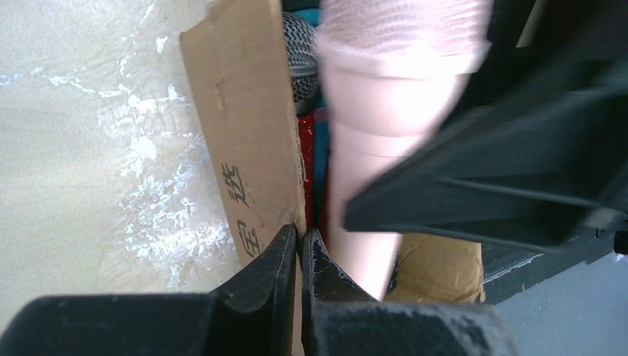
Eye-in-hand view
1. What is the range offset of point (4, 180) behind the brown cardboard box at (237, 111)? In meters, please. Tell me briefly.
Just about 0.062 metres.
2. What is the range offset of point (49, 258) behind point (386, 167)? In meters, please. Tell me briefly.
Just about 0.136 metres.
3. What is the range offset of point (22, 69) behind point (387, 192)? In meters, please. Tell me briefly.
Just about 0.110 metres.
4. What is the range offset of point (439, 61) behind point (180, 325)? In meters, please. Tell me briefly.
Just about 0.069 metres.
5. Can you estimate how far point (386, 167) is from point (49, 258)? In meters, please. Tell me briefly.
0.281 metres
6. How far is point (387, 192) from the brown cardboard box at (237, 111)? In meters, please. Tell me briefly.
approx 0.096 metres
